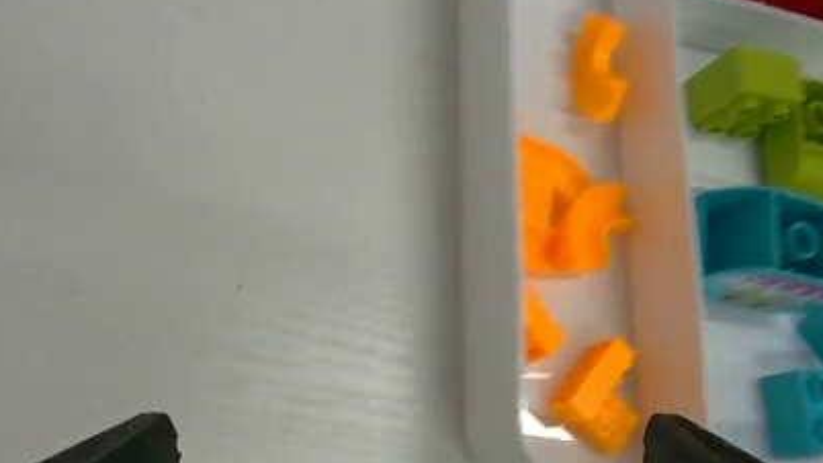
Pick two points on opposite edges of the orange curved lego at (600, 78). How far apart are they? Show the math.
Real size ≈ 4.0 cm
Edges: (600, 15), (600, 119)
Apparent size = 119 - 15 = 104 px
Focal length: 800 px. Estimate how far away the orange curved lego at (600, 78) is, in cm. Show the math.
Distance from the camera = focal length × real size / apparent size = 800 × 4.0 / 104 = 30.8 cm
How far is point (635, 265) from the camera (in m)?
0.297
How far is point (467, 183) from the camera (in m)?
0.280
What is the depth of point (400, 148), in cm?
28.0
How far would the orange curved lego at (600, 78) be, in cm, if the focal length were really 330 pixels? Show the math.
Distance from the camera = focal length × real size / apparent size = 330 × 4.0 / 104 = 12.7 cm
